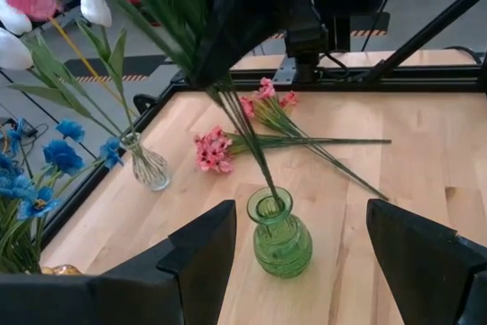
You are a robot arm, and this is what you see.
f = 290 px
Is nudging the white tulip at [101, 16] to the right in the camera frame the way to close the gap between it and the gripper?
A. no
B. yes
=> B
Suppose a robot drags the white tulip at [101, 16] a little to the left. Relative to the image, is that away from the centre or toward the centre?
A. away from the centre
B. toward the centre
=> A
